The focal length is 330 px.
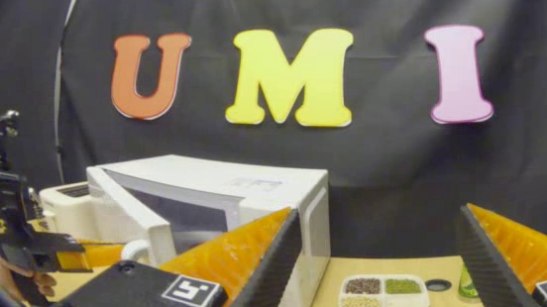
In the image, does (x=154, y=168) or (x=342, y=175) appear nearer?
(x=154, y=168)

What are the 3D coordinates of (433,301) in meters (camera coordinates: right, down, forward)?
(0.289, 0.370, 0.536)

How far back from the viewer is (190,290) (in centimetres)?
8.5

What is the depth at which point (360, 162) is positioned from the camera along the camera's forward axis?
80.4 centimetres

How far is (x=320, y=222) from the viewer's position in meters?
0.666

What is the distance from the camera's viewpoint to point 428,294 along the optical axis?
22.34 inches

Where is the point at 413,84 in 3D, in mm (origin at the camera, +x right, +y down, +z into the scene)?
(358, -196, 738)

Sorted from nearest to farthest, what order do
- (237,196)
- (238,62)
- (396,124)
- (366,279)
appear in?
(237,196)
(366,279)
(396,124)
(238,62)

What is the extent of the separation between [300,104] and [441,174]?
1.420 feet

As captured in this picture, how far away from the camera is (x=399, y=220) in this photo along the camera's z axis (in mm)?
796

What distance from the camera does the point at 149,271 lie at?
0.092 meters

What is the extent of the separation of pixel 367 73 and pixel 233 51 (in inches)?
15.68

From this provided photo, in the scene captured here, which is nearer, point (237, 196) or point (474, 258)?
point (474, 258)

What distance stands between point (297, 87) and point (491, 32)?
0.572 meters

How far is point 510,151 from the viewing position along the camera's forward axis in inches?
26.83

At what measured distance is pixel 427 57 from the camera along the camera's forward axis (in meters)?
0.717

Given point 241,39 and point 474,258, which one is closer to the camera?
point 474,258

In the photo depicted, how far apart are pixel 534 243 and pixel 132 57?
1.151 metres

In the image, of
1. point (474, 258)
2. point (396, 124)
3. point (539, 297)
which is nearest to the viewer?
point (539, 297)

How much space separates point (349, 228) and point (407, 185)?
0.681 ft

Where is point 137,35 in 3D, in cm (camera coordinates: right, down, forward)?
(-50.9, -42.2, 98.0)

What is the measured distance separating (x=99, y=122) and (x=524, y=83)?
55.35 inches

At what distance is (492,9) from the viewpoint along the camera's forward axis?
0.636 metres
